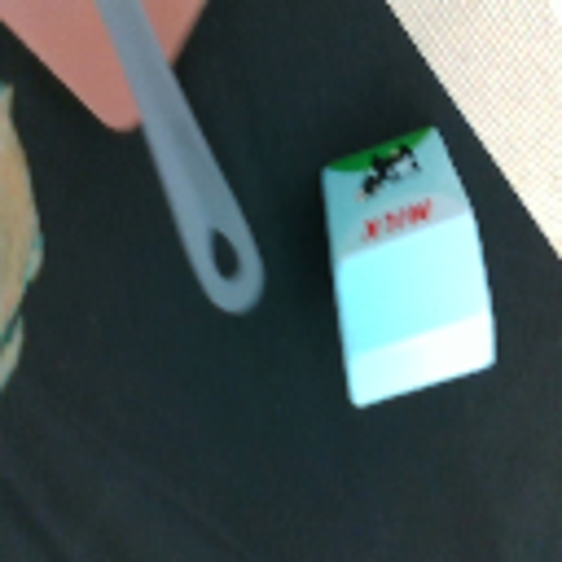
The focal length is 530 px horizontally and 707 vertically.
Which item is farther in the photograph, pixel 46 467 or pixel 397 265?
pixel 46 467

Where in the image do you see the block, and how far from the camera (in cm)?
[406, 274], 19.5 cm

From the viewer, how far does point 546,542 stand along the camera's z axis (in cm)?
29.4

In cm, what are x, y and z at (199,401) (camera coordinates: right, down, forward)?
(-3.9, 4.2, 25.8)

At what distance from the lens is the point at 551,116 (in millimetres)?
209

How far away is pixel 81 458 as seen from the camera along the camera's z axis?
270mm

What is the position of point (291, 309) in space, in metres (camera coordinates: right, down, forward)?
(0.005, 0.008, 0.240)

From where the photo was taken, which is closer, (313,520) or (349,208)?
(349,208)

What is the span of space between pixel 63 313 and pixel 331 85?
138 mm

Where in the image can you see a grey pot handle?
(186,177)

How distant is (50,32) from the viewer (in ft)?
0.613

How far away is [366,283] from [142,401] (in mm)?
123

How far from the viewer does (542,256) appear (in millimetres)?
232

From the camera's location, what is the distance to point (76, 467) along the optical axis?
27.2 cm

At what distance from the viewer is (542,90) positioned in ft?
0.673

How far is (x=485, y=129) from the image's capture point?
0.691 feet

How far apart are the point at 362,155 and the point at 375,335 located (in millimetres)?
56

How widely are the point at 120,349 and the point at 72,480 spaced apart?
0.223 ft
